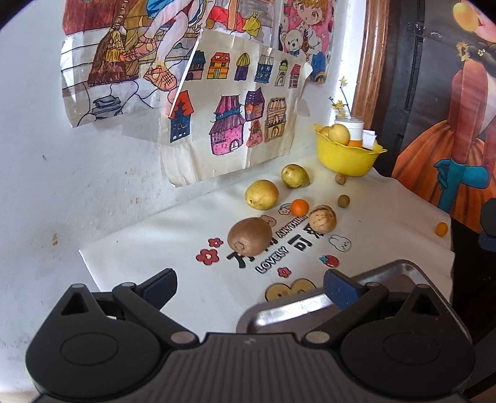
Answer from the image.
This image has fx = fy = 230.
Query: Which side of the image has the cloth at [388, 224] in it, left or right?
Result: right
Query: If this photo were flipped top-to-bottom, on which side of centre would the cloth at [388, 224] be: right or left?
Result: right
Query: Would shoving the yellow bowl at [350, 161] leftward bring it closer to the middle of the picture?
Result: yes
